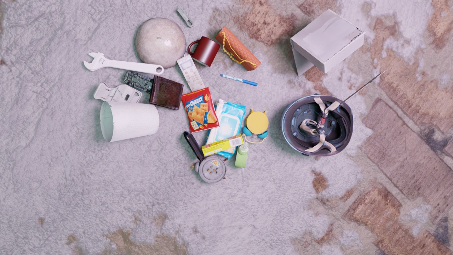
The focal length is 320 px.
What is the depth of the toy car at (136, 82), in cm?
113.6
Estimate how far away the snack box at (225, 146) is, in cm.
115.3
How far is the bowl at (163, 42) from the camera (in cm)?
110.1
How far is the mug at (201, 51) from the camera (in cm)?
114.3
